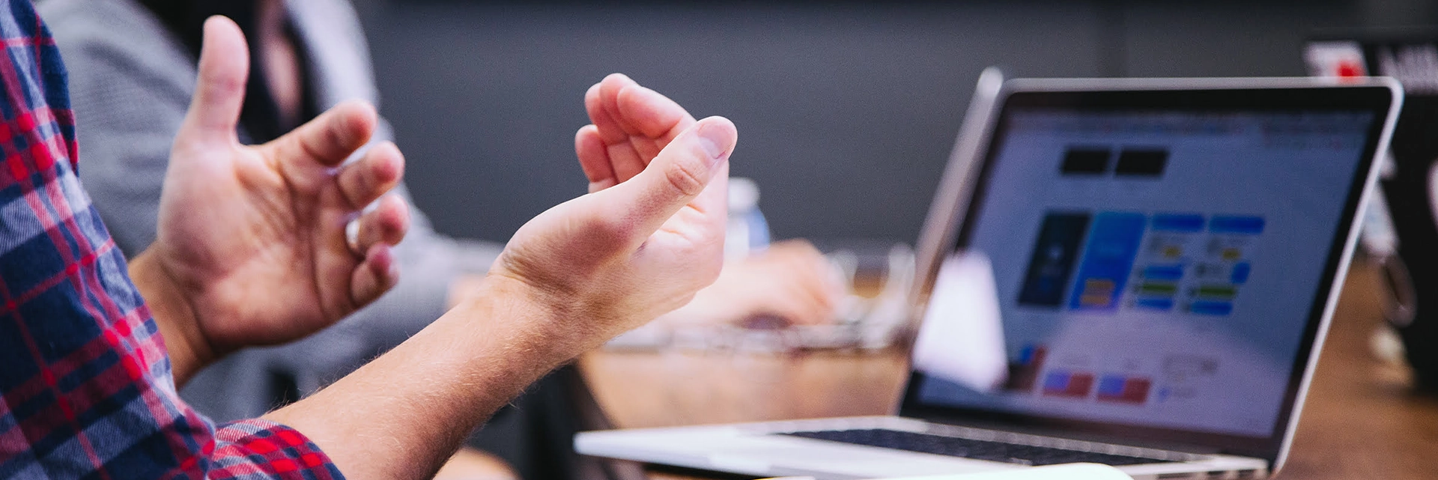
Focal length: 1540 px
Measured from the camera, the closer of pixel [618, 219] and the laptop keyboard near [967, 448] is pixel [618, 219].
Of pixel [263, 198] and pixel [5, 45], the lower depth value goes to pixel [5, 45].
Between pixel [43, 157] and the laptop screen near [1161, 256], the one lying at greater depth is the laptop screen near [1161, 256].
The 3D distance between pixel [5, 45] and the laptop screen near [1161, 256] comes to 577 mm.
